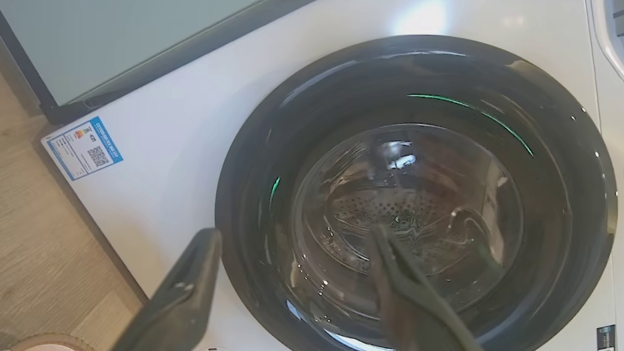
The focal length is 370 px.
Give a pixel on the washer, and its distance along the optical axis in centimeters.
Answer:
[486,13], 36.0 centimeters

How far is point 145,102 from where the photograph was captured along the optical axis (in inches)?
18.27

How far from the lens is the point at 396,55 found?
363 mm

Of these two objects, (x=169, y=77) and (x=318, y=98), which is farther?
(x=169, y=77)

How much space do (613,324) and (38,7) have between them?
0.864 m

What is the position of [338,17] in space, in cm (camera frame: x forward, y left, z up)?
(38.5, -2.7, 16.1)

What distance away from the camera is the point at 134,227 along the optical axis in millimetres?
552

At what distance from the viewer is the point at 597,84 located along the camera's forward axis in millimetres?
393

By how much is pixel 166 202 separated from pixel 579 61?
524mm

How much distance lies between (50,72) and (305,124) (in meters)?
0.359

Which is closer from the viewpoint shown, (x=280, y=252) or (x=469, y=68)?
(x=469, y=68)

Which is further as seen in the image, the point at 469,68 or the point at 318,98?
the point at 318,98

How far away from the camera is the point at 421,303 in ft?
0.250

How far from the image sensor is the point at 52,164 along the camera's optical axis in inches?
21.97

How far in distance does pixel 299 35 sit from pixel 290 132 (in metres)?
0.104

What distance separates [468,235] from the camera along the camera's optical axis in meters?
0.484

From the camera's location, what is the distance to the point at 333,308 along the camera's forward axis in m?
0.523

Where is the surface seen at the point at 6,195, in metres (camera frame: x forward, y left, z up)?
(0.482, 0.414, -0.026)
